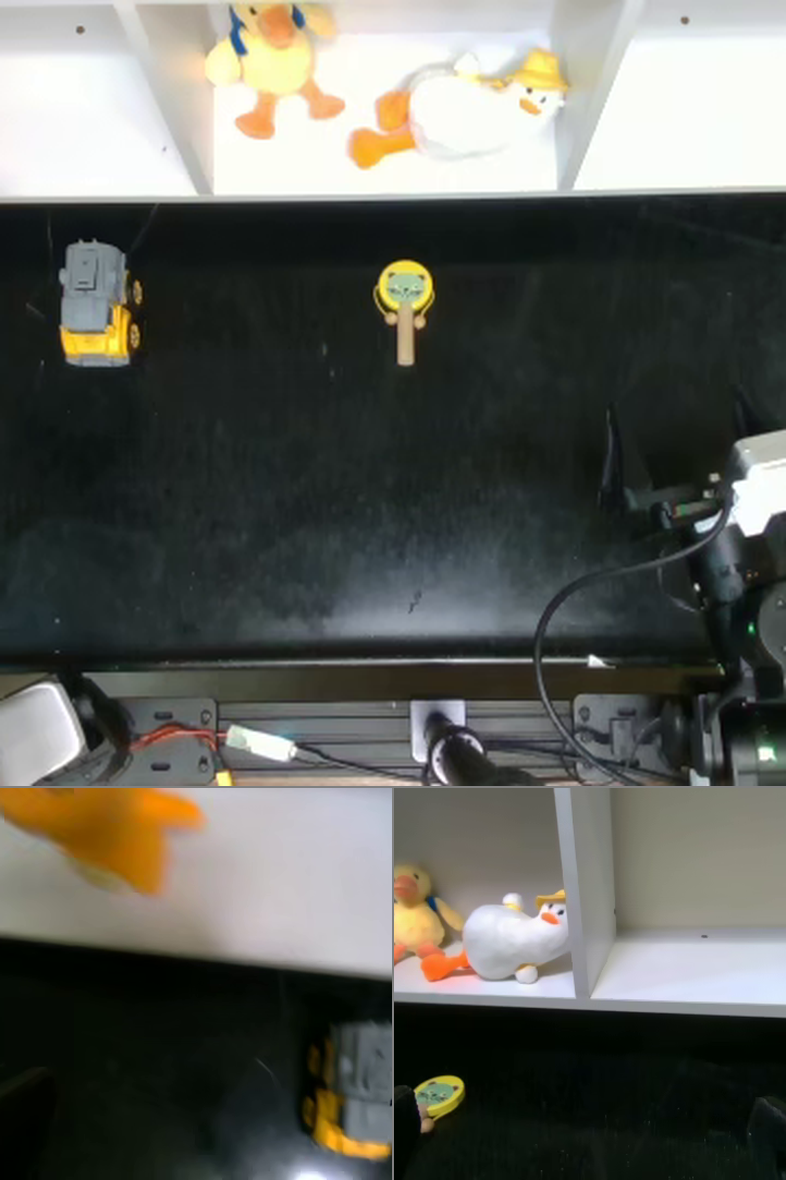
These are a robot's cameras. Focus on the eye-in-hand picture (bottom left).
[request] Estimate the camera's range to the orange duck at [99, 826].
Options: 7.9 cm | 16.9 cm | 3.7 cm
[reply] 16.9 cm
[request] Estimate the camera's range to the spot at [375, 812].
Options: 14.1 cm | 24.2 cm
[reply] 24.2 cm
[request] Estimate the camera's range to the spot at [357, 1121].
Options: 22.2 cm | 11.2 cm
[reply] 22.2 cm
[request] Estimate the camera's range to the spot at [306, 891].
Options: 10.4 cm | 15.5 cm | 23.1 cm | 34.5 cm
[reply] 23.1 cm
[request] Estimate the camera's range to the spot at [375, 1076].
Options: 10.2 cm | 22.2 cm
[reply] 22.2 cm
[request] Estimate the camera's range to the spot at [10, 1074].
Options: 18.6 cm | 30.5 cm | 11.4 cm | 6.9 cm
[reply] 30.5 cm
